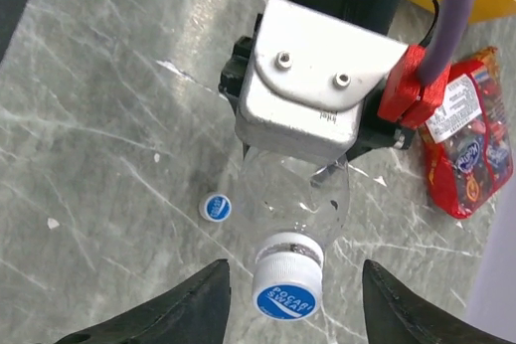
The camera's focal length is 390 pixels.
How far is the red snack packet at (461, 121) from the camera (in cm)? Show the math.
True size ~ 20.3 cm
Edges: (453, 65), (475, 209)
Size in pixels = sqrt((475 - 453)**2 + (209 - 65)**2) = 146 px
Depth = focal length * true size / size in pixels = 390 * 20.3 / 146 = 54.2 cm
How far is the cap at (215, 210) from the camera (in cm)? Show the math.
True size ~ 2.8 cm
Edges: (215, 193), (215, 221)
Size in pixels = 221 - 193 = 28 px
Depth = focal length * true size / size in pixels = 390 * 2.8 / 28 = 39.0 cm
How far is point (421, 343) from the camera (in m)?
0.073
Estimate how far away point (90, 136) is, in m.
0.344
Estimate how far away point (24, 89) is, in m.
0.315
